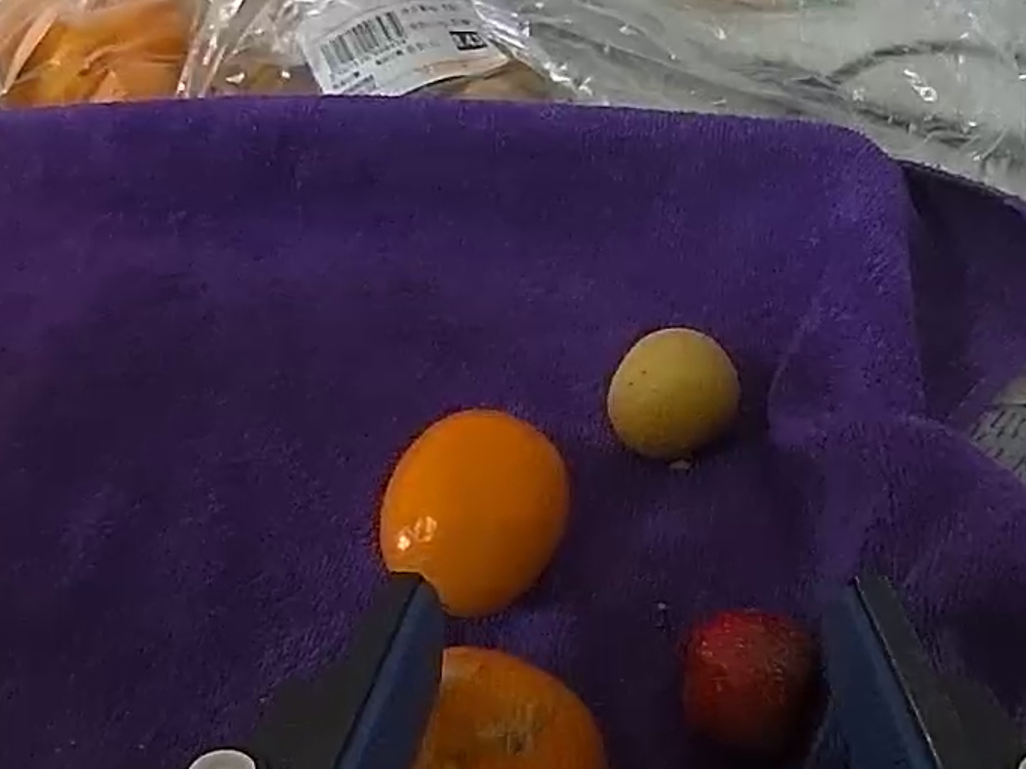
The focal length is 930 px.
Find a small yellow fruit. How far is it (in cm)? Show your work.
Position in the image: (673, 392)
Edge pixels: (622, 445), (720, 347)
Size in pixels = √((720 − 622)² + (445 − 347)²) = 139 px
Physical size ≈ 2.6 cm
Depth = focal length × physical size / size in pixels = 930 × 2.6 / 139 = 17.4 cm
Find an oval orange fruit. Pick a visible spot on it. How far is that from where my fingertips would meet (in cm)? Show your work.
Where the fingertips would meet: pixel (643, 616), depth ≈ 12.9 cm
Oval orange fruit: pixel (475, 487), depth ≈ 14.9 cm
Ahead = object depth − fingertip depth = 14.9 − 12.9 = 2.0 cm
Right of the fingertips ≈ -2.7 cm
Down from the fingertips ≈ -1.6 cm
Total distance = √(ahead² + right² + down²) = √(2.0² + (-2.7)² + (-1.6)²) = 3.7 cm
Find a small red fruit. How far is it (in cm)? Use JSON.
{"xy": [751, 678], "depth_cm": 13.6}
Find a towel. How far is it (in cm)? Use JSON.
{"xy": [165, 316], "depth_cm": 21.4}
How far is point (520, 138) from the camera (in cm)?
21.0
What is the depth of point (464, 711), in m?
0.12
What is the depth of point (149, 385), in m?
0.20
